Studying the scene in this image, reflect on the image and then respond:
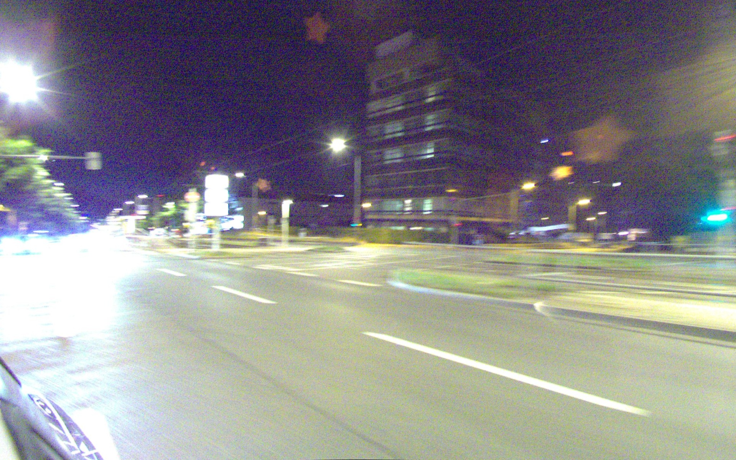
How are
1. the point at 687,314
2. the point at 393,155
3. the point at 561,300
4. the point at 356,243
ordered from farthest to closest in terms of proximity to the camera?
the point at 393,155 > the point at 356,243 > the point at 561,300 > the point at 687,314

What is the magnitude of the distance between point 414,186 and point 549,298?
160ft

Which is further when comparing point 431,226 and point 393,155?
point 393,155

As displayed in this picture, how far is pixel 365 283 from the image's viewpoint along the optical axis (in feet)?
33.7

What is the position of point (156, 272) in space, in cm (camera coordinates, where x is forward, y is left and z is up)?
(1346, 723, -150)

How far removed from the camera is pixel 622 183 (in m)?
37.2

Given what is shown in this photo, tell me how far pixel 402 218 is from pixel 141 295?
4932 cm

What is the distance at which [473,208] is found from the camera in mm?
56098

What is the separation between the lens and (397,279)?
10.1m

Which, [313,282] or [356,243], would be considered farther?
[356,243]

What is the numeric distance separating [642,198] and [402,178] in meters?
29.7

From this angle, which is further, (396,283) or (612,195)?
(612,195)

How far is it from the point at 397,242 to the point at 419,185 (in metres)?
8.90

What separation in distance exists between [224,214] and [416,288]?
17330mm

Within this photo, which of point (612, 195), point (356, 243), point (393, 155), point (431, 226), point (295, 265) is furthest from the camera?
point (393, 155)

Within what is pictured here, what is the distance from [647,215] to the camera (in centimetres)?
3423

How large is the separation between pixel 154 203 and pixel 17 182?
3645cm

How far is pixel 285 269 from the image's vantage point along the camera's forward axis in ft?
47.8

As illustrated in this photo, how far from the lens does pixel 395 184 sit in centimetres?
5781

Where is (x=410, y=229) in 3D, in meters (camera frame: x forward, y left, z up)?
(57.87, -7.27, -0.03)

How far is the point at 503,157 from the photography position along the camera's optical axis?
61142 millimetres

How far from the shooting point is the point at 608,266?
13992 millimetres

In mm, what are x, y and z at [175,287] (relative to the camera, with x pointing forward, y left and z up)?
(9789, 4788, -1464)
